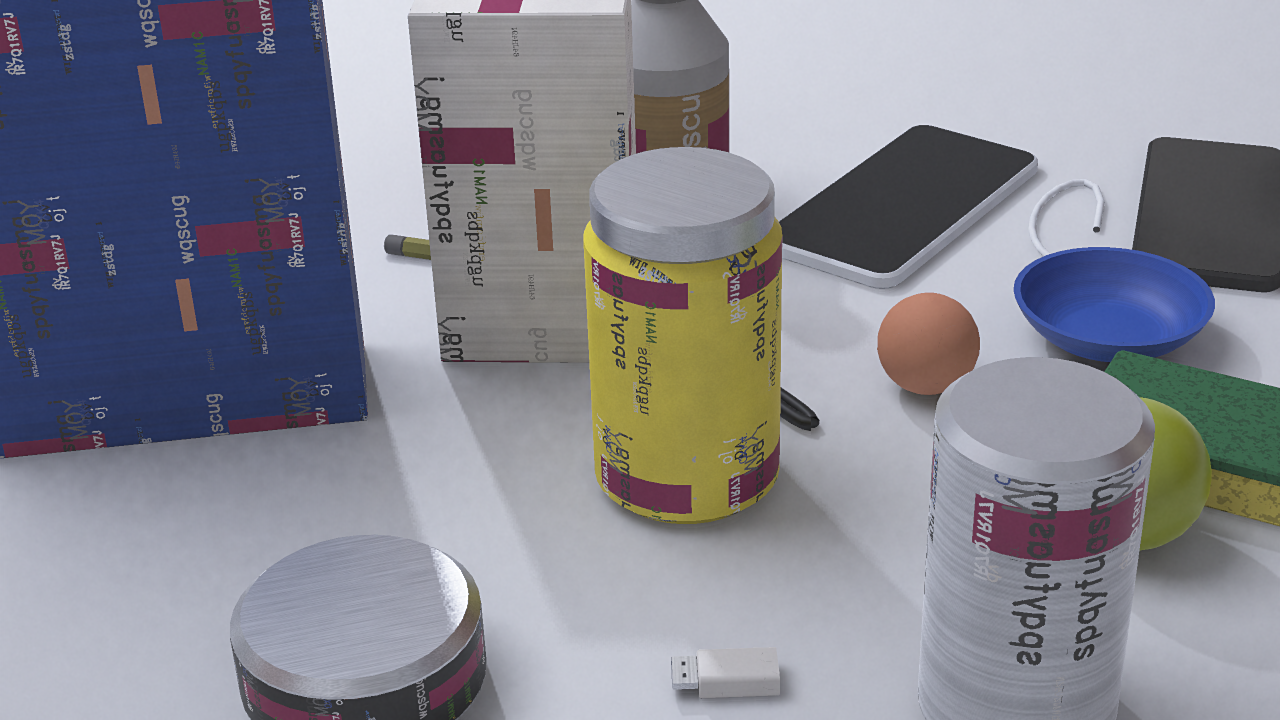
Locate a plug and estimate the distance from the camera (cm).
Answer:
(728,672), 66.5 cm

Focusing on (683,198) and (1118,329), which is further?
(1118,329)

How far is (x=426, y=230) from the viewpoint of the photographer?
96.2 cm

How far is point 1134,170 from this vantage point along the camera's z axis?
996mm

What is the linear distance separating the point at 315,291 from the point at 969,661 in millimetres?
313

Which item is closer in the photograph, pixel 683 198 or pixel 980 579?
pixel 980 579

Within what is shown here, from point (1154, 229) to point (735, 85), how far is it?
0.897 ft

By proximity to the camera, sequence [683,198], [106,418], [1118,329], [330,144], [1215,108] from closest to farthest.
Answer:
1. [683,198]
2. [330,144]
3. [106,418]
4. [1118,329]
5. [1215,108]

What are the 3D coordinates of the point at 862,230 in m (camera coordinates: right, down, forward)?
(0.106, -0.062, 0.932)

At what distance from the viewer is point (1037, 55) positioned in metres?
1.12

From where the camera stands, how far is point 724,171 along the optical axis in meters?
0.72

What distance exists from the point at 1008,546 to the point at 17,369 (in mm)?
413

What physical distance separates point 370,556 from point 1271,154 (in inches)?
21.35

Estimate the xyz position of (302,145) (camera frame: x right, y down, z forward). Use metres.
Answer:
(-0.130, -0.082, 0.750)

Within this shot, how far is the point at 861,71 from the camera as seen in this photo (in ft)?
3.64

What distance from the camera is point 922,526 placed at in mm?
747

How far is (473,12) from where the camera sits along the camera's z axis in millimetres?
770

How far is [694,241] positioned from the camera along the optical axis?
68.4cm
